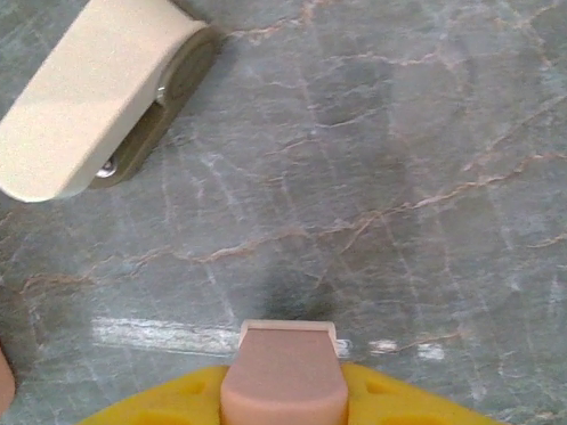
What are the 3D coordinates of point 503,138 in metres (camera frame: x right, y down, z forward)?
(0.066, -0.022, 0.133)

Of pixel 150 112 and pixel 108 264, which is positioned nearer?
pixel 150 112

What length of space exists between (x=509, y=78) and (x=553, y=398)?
0.110 metres

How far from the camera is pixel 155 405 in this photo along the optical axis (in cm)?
7.3

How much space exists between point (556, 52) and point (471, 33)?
2.4cm

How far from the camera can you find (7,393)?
0.173 meters

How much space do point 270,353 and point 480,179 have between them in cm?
8.6

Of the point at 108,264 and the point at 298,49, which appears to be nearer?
the point at 298,49

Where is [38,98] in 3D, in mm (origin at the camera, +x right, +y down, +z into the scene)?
(-60, -28, 109)

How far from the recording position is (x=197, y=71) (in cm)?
13.1

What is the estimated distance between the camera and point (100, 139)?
4.39 inches

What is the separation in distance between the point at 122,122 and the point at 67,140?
14 mm

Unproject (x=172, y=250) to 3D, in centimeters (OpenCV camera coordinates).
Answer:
(-3.9, 1.3, 15.6)

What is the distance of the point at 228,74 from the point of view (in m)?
0.139

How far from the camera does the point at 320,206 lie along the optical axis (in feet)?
0.478

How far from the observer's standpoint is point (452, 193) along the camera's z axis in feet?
0.457

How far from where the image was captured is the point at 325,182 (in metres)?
0.144

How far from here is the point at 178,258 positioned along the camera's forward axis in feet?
0.514

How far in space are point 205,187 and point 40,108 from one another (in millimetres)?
55

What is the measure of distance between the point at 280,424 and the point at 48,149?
8.5 centimetres

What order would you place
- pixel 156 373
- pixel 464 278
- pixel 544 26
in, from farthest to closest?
pixel 156 373 > pixel 464 278 > pixel 544 26

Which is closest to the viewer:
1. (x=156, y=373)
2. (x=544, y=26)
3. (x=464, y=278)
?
(x=544, y=26)

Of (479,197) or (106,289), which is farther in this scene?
(106,289)
